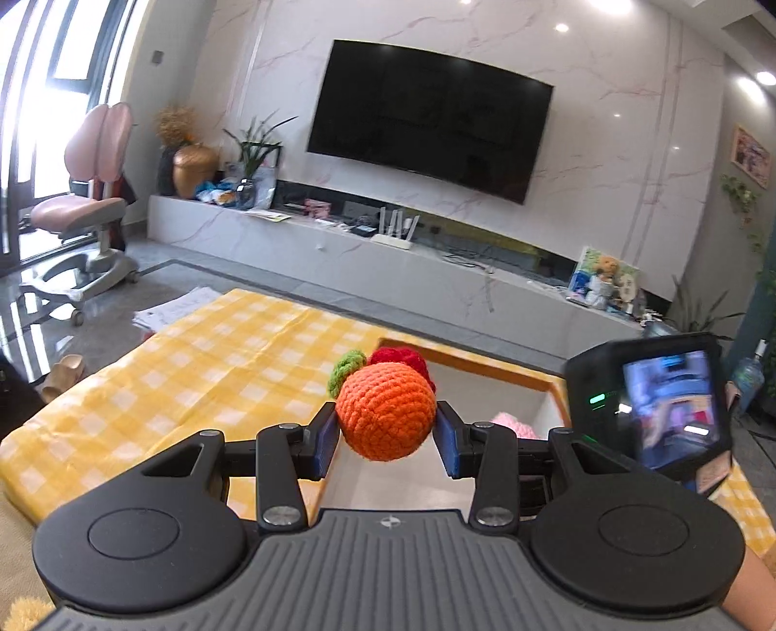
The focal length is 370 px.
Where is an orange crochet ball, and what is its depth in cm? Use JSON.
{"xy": [386, 418], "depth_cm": 11.9}
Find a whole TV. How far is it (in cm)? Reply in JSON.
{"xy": [427, 119], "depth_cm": 156.1}
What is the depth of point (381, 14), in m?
1.440
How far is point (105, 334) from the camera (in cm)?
101.2
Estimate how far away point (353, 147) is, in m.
1.684
